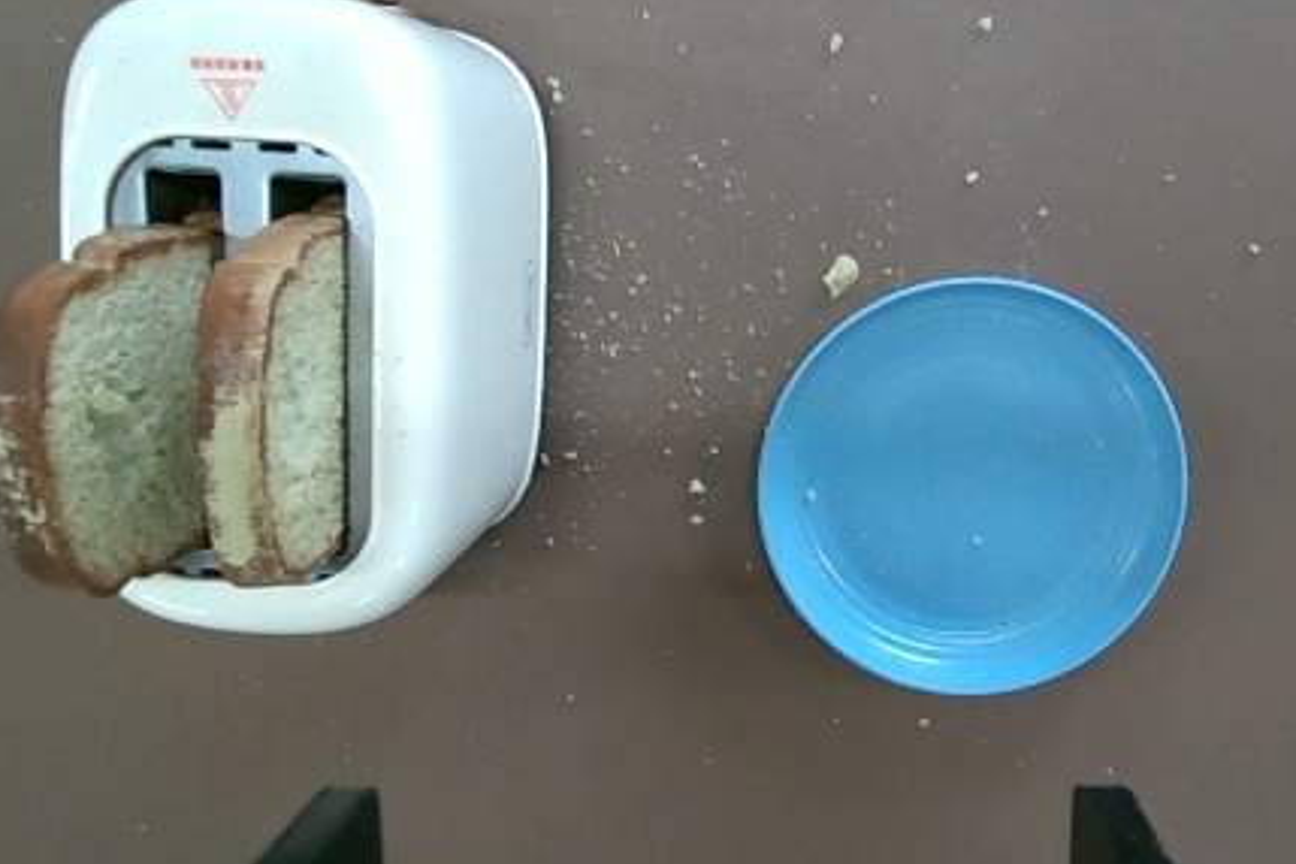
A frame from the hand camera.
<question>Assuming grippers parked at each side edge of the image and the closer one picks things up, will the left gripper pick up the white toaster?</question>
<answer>yes</answer>
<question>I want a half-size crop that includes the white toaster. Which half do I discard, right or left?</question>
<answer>right</answer>
